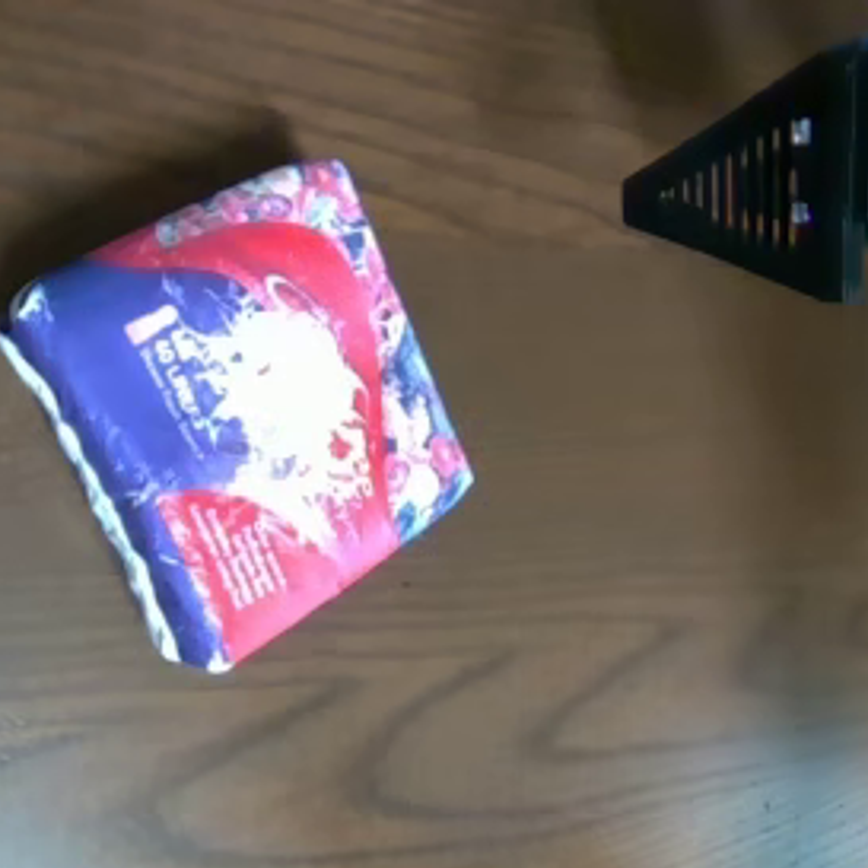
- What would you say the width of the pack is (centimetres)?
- Around 12.2cm
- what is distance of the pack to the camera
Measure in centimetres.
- Around 32.5cm
